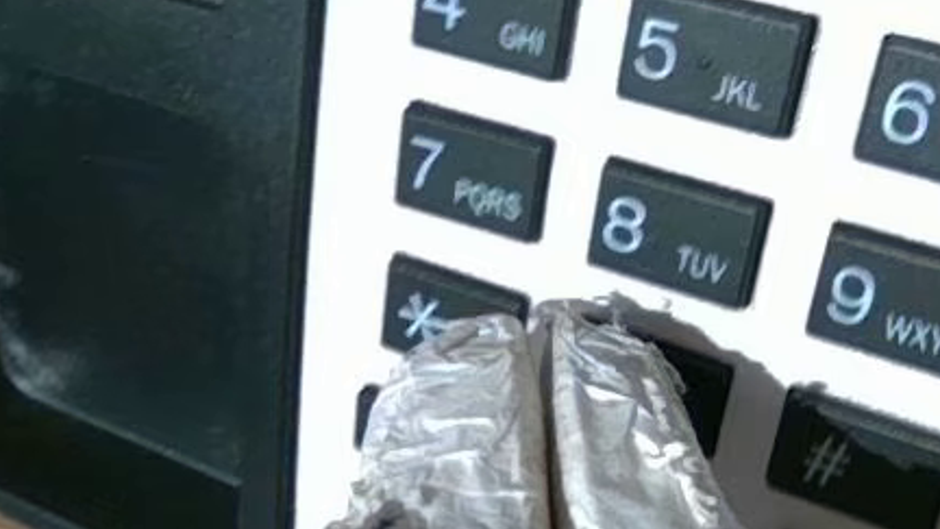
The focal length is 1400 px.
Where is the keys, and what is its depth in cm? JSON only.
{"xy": [716, 64], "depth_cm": 10.8}
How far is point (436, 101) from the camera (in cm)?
12.3
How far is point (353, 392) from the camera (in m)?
0.141
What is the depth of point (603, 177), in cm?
11.6
